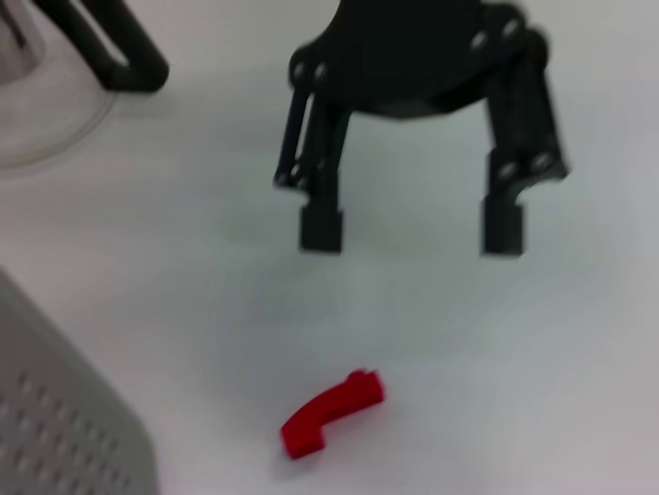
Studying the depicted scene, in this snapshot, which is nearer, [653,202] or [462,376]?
[462,376]

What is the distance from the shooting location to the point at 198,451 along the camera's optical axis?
26.8cm

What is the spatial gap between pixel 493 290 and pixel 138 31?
9.02 inches

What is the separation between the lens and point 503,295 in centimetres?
29.4

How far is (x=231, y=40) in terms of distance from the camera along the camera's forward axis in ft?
1.368

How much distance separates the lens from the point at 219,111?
38.1cm

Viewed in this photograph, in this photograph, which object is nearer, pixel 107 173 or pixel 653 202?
pixel 653 202

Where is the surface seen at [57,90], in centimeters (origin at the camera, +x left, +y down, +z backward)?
(15.8, -9.6, -37.6)

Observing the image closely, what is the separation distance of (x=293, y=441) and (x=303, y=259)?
9.6 cm

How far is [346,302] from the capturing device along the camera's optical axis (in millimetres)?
300

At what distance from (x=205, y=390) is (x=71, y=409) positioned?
10.2 centimetres

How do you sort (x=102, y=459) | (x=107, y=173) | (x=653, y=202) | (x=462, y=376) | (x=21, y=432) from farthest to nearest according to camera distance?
(x=107, y=173) → (x=653, y=202) → (x=462, y=376) → (x=102, y=459) → (x=21, y=432)

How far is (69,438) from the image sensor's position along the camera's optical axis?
178mm

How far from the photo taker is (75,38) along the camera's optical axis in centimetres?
34.2

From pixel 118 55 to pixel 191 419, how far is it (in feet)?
0.759

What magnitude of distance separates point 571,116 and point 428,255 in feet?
0.402

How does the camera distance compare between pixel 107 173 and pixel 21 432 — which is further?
pixel 107 173

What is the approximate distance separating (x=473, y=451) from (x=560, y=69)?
9.22 inches

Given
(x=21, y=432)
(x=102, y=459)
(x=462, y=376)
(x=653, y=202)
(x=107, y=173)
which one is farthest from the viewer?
(x=107, y=173)

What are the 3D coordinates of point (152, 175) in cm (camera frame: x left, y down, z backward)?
(9.7, -4.3, -35.8)

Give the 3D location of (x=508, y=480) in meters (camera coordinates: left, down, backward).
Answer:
(-0.073, 0.090, -0.250)

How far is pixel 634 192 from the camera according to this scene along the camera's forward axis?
1.046 ft

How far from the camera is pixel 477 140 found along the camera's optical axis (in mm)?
348
